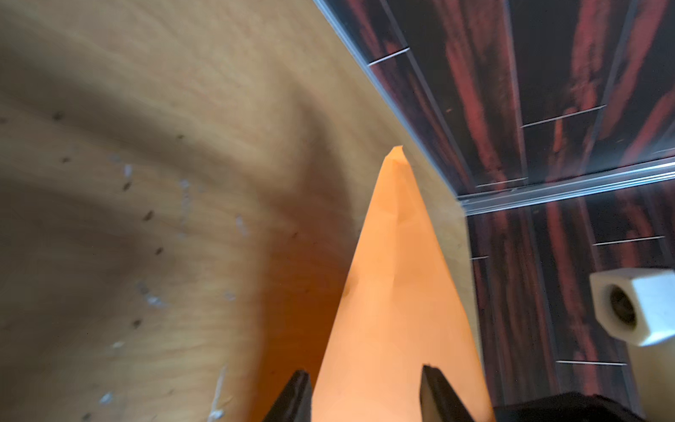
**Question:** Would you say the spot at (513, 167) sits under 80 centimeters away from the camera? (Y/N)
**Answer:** Y

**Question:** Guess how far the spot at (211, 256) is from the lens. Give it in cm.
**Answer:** 14.1 centimeters

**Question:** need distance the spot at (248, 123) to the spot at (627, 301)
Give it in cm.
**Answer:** 21.8 centimeters

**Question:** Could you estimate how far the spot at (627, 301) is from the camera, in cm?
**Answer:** 12.6 centimeters

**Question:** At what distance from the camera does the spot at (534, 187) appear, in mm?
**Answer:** 655 millimeters

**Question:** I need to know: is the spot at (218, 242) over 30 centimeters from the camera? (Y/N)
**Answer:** N

